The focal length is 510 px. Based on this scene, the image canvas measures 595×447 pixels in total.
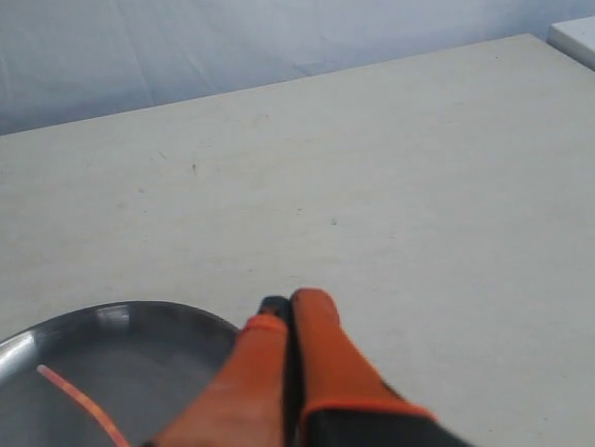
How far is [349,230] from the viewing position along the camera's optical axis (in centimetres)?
41.3

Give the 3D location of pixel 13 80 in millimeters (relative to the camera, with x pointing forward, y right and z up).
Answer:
(658, -372, 188)

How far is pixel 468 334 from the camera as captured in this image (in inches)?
12.60

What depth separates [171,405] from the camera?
311 mm

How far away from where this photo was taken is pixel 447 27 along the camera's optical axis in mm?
677

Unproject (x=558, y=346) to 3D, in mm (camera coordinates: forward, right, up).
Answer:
(306, 151, -71)

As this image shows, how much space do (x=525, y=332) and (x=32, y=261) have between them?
15.36 inches

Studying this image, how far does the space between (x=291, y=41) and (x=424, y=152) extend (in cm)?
28.3

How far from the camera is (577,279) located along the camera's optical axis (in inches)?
13.42

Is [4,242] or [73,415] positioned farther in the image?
[4,242]

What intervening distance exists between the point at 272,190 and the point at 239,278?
0.112 meters

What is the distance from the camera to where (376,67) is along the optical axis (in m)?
0.649

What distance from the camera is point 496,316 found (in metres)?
0.328

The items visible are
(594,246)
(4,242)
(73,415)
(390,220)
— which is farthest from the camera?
(4,242)

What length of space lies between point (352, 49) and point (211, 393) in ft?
2.179

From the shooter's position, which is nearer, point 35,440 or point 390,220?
point 35,440

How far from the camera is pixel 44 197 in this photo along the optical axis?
1.721 ft

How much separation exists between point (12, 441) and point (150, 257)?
16.0cm

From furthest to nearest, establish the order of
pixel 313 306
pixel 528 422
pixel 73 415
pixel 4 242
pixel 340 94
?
1. pixel 340 94
2. pixel 4 242
3. pixel 73 415
4. pixel 528 422
5. pixel 313 306

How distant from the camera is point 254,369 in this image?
84 mm

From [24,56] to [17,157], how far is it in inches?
5.47

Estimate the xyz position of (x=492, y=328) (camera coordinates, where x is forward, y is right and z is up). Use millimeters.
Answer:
(322, 120, -64)

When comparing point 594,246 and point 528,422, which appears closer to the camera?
point 528,422
